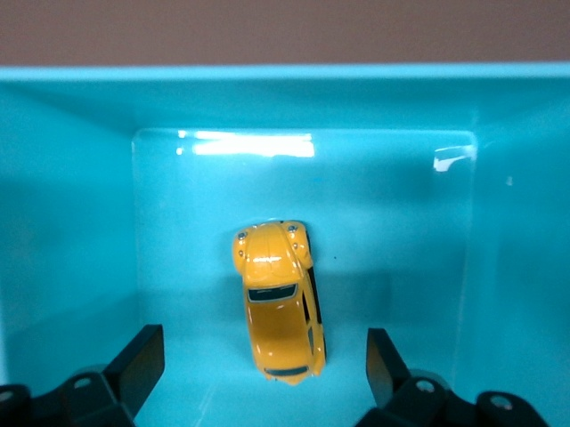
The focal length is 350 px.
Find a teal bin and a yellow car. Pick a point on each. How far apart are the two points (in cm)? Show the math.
Teal bin: pixel (90, 215), depth ≈ 19.5 cm
Yellow car: pixel (272, 251), depth ≈ 20.8 cm
Offset across the image ≈ 10.5 cm
Depth offset = 20.8 − 19.5 = 1.3 cm
Distance = √(offset across the image² + depth offset²) = √(10.5² + 1.3²) = 10.6 cm
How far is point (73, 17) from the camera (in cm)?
22.3
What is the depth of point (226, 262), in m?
0.24
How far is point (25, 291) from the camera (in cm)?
15.5
